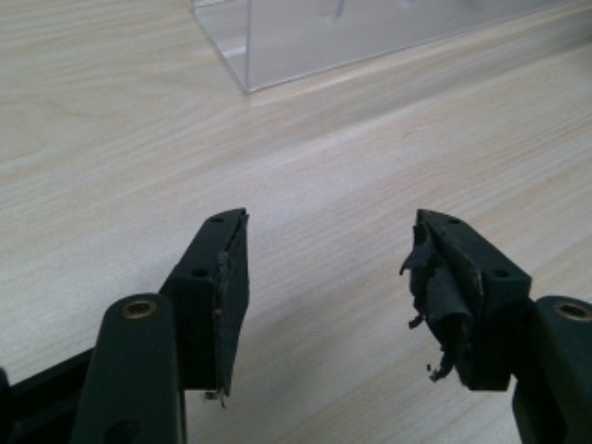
- From this vantage point, how far off is the spot at pixel (47, 165) (centimeters)? A rough figure will do.
= 14
- depth of the spot at pixel (176, 69)
Give it in centimeters. A rough figure will do.
= 18
- What's the distance from my viewpoint to the spot at pixel (56, 374) (centimeters)? A rough figure will do.
= 6
- What's nearer the camera in this picture, the spot at pixel (559, 84) or the spot at pixel (172, 182)?
= spot at pixel (172, 182)
